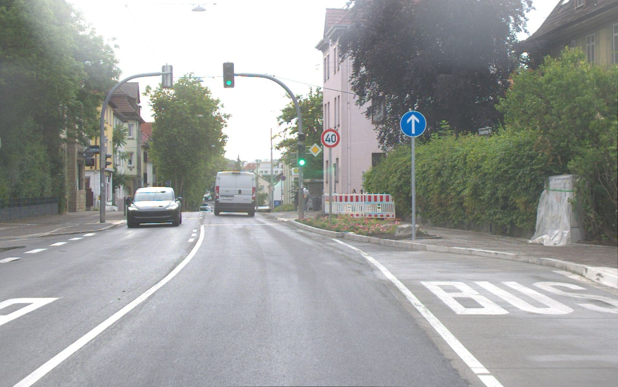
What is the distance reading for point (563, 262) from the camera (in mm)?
18972

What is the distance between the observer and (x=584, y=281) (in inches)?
655

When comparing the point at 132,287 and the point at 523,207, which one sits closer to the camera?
the point at 132,287

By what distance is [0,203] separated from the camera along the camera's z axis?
140ft

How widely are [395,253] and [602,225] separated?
14.3ft

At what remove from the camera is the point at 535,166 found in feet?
82.1

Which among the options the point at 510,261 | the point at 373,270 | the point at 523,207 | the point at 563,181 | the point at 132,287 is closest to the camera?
the point at 132,287

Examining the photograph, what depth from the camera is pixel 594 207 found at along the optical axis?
2303cm

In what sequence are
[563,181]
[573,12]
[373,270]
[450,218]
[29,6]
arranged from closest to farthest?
[373,270] < [563,181] < [450,218] < [29,6] < [573,12]

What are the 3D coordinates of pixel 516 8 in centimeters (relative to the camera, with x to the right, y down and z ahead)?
(804, -690, 4240)

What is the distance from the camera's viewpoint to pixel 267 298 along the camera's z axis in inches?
551

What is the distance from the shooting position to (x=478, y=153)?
29.3 meters

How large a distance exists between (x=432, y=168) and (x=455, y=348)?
25.0 m

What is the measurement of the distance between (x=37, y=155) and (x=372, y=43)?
1731 cm

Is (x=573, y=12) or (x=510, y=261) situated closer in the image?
(x=510, y=261)

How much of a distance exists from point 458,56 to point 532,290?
29.9 metres

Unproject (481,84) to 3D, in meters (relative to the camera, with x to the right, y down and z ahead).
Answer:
(6.77, -4.05, 42.73)

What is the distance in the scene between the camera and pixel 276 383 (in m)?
8.14

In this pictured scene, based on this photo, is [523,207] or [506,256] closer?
[506,256]

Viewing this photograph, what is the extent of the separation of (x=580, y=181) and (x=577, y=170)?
942 mm

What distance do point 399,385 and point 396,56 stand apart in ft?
120

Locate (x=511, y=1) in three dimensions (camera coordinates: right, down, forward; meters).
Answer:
(7.88, -7.18, 42.49)

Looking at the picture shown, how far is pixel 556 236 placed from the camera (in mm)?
23450
